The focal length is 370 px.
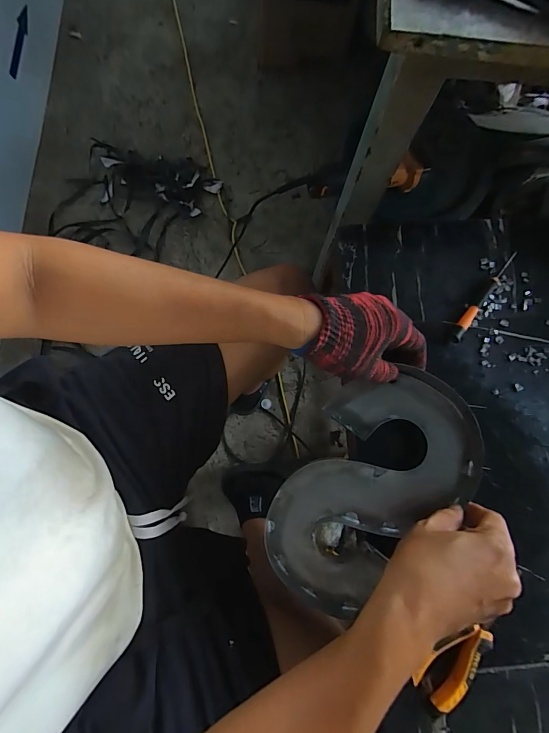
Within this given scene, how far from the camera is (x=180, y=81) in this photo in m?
1.182

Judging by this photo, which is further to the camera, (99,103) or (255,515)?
(99,103)

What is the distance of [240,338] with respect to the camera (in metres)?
0.342

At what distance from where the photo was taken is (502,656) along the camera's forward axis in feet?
1.253

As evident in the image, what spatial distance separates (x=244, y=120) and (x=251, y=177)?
16.1 centimetres

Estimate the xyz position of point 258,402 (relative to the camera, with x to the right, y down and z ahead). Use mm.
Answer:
(-41, 94, 987)

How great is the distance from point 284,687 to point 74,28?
163.6 centimetres

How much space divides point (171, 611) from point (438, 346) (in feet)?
1.400

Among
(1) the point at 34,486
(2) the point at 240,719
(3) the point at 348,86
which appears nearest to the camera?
(2) the point at 240,719

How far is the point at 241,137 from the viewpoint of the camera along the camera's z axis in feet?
3.584

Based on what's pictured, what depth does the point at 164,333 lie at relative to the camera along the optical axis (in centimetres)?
33.3

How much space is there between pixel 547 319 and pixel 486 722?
0.432 metres

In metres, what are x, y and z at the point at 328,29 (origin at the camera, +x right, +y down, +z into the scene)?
(0.146, -0.905, 1.004)

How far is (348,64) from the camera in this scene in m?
1.051

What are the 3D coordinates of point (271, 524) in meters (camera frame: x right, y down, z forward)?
(-0.003, 0.173, 0.410)

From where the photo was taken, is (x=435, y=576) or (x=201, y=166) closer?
(x=435, y=576)

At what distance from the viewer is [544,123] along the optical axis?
94.4 centimetres

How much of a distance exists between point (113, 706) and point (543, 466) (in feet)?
1.716

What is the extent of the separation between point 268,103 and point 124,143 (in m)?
0.432

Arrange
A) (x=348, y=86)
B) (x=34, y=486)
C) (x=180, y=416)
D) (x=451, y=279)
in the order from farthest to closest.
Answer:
(x=348, y=86), (x=180, y=416), (x=451, y=279), (x=34, y=486)

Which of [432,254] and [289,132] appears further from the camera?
[289,132]

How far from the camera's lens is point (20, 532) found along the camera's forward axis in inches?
10.99

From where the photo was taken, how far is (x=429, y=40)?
0.303m
